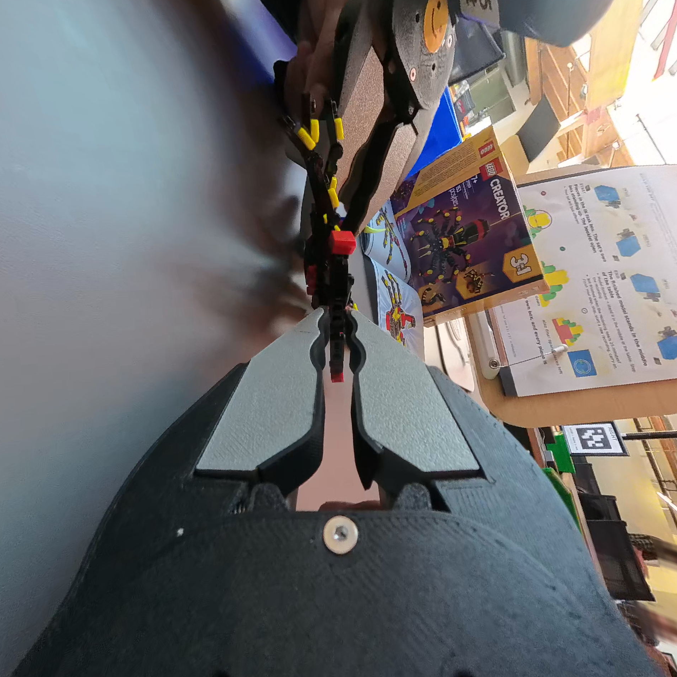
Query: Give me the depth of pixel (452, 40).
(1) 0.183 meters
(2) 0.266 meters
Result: (1)
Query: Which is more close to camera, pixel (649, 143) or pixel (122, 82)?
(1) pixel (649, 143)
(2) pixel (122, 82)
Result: (2)
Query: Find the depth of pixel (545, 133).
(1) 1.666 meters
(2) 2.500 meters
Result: (1)
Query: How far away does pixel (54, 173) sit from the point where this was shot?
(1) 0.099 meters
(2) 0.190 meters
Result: (1)
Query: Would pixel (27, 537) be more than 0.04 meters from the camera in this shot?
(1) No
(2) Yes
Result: (2)
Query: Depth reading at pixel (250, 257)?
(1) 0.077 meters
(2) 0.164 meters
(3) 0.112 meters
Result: (2)
